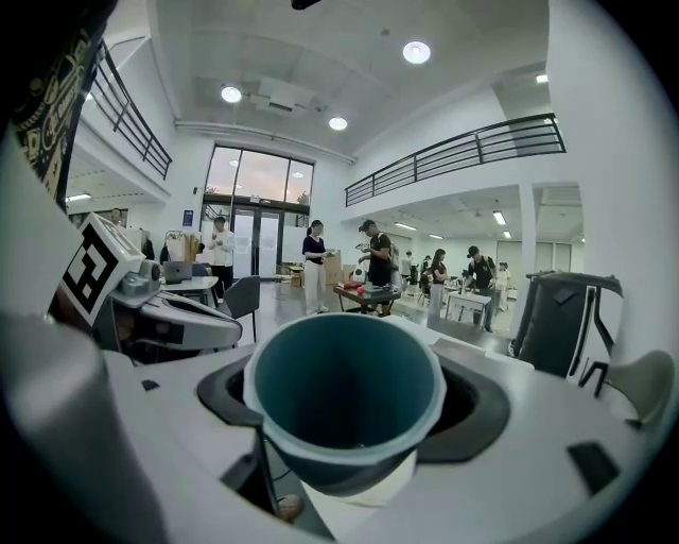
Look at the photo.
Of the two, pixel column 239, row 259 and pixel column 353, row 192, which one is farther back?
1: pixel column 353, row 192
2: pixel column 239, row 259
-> 1
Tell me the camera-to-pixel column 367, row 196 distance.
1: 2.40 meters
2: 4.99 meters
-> 2
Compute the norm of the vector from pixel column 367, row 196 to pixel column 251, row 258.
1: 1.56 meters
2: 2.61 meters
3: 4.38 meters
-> 3
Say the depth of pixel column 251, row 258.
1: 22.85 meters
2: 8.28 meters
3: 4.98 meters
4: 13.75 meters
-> 3
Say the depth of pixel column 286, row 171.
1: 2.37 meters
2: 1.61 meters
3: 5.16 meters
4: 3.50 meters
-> 3
